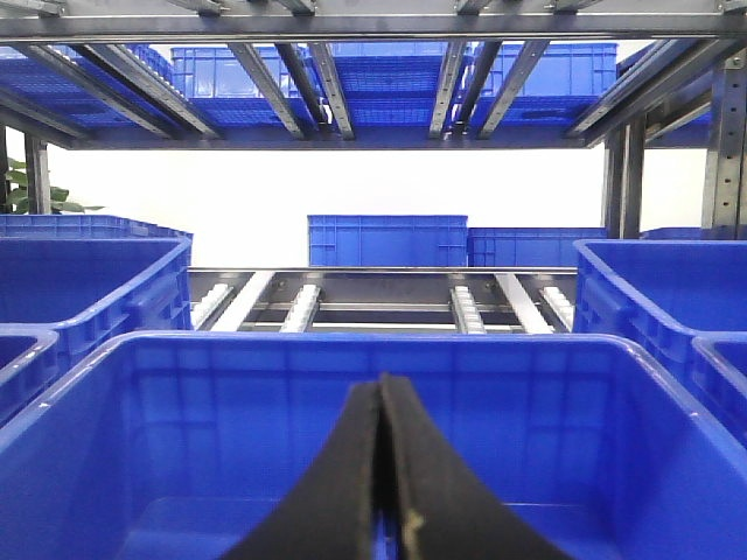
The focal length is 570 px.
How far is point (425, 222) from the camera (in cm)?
132.3
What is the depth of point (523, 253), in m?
1.513
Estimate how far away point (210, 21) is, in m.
1.016
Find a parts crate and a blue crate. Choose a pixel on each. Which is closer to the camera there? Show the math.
Parts crate: pixel (91, 291), depth: about 80.5 cm
Blue crate: pixel (341, 239), depth: about 133.3 cm
Depths: 80.5 < 133.3
Answer: parts crate
